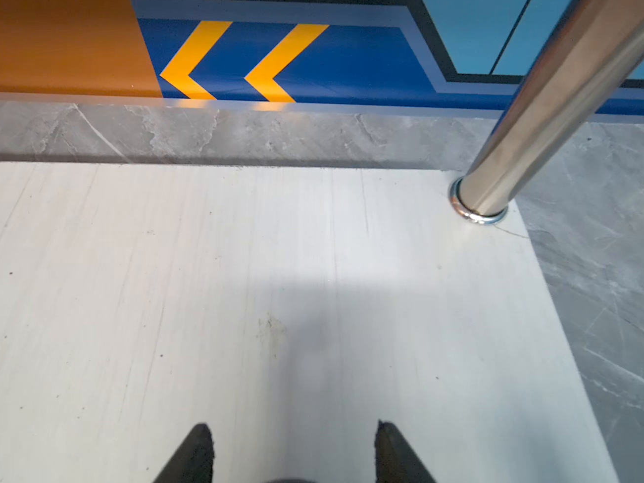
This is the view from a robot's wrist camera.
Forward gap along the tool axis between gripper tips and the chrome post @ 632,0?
~5.7 cm

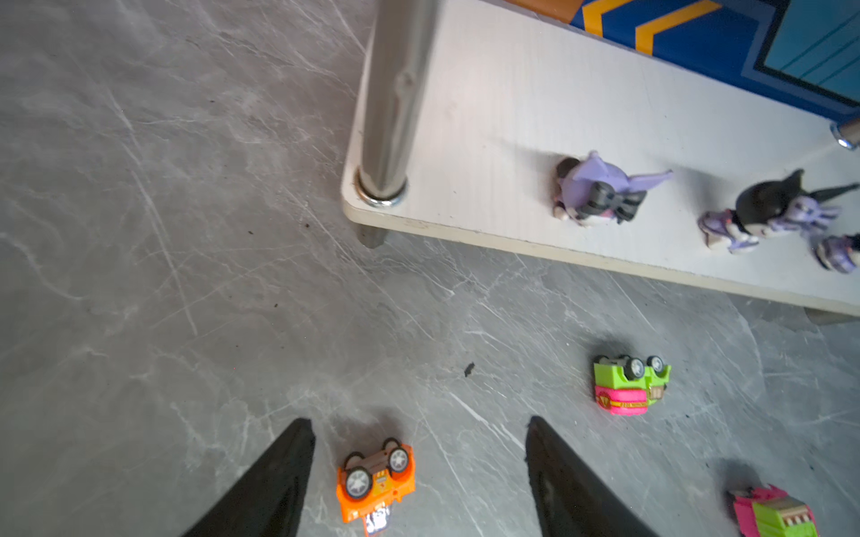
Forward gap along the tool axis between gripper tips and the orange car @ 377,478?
~3.3 cm

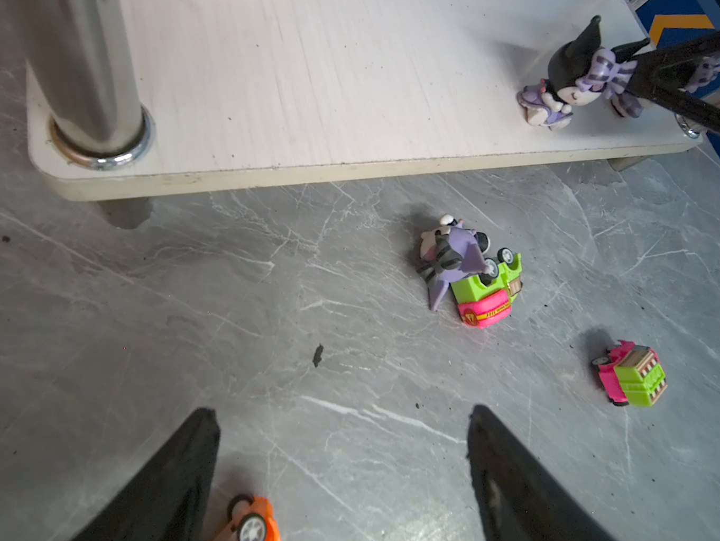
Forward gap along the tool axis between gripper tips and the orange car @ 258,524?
~1.2 cm

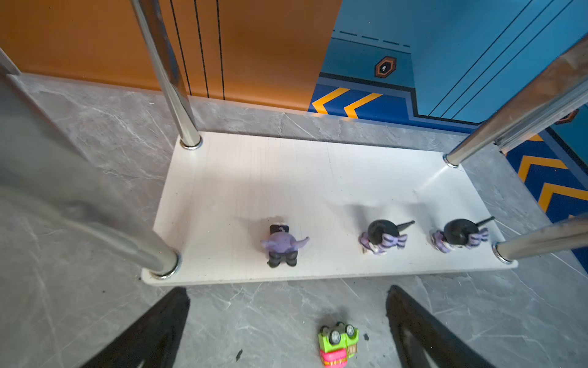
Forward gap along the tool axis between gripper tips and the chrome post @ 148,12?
~15.3 cm

